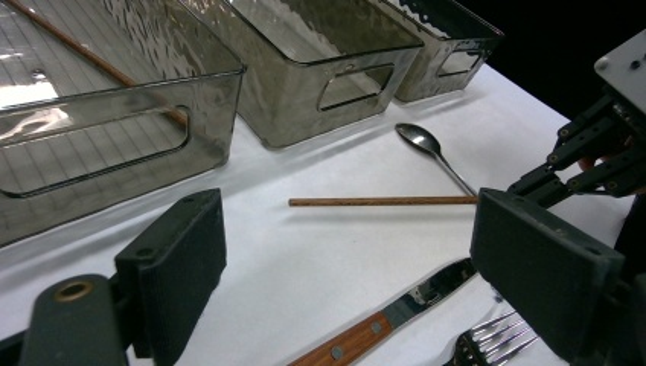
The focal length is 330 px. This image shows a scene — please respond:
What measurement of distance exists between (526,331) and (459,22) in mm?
377

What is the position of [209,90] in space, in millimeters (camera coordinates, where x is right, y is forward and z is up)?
(-59, 170, 48)

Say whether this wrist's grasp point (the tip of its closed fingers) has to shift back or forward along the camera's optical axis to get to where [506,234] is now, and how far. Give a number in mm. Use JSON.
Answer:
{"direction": "back", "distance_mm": 30}

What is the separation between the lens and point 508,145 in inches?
14.95

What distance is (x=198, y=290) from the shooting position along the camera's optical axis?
0.082 meters

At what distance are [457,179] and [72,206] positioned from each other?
287 millimetres

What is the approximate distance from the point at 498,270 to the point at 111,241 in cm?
18.0

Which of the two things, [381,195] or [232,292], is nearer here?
[232,292]

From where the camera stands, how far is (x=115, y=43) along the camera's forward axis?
27.6cm

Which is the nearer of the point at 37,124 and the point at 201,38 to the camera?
the point at 37,124

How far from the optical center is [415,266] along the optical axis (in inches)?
8.87

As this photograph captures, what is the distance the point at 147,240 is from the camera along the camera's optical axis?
0.069 metres

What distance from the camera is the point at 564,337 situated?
6.9 cm

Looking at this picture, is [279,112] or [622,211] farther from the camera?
[622,211]

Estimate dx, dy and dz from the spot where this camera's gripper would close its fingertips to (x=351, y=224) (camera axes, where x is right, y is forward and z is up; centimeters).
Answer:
(1.0, 11.8, -2.2)

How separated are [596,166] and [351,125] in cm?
19.1

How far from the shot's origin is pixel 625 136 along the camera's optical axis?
0.243 metres

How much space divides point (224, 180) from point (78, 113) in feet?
0.325

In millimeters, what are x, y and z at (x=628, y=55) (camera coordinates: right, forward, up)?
(197, 212, 82)

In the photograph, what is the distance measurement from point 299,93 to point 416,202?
0.403 ft

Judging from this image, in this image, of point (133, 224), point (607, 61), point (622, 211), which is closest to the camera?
point (133, 224)

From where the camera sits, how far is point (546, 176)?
0.860ft

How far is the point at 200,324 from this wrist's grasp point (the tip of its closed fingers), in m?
0.105

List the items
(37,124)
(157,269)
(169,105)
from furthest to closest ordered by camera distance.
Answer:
(169,105), (37,124), (157,269)

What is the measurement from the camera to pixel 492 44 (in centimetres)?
38.6

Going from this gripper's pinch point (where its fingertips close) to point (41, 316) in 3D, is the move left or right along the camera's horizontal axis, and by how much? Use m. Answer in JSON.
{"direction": "left", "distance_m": 0.056}

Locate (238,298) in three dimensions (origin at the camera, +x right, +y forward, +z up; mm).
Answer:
(-45, 175, -61)
